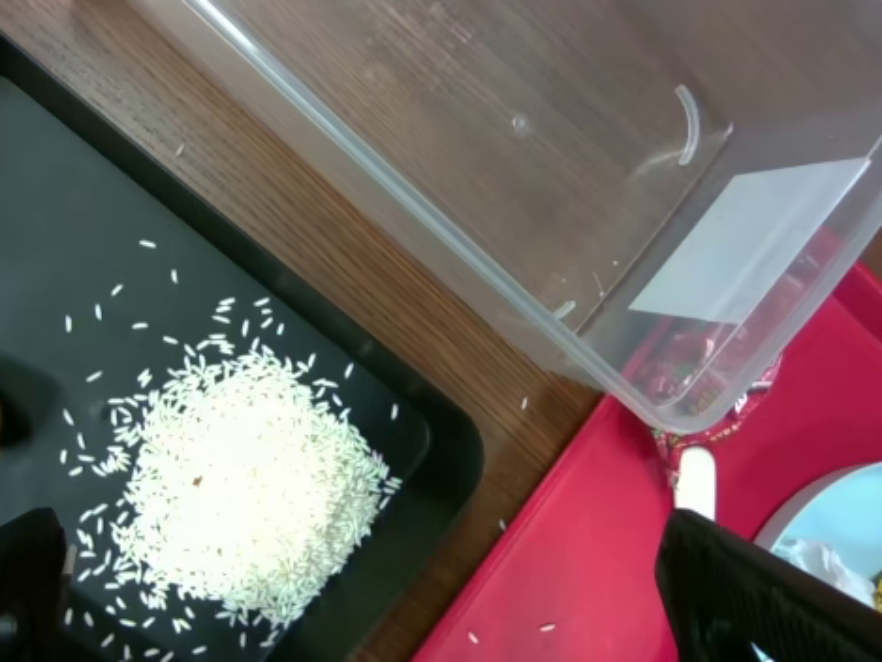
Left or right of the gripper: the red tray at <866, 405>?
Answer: Right.
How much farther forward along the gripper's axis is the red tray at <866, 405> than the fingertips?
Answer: Approx. 0.204 metres.
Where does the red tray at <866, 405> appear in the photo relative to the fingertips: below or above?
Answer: Above.
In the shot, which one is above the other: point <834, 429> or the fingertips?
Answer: Point <834, 429>.
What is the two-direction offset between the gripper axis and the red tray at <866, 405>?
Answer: Right 0.269 metres, down 0.110 metres.
